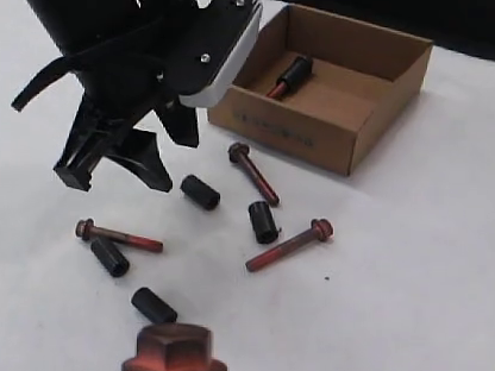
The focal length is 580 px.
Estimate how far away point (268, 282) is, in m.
0.442
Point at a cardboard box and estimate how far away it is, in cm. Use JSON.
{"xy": [370, 67], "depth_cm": 56.7}
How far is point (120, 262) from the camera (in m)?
0.453
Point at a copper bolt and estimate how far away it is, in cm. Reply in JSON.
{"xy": [320, 231], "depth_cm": 45.3}
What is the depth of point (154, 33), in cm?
33.7
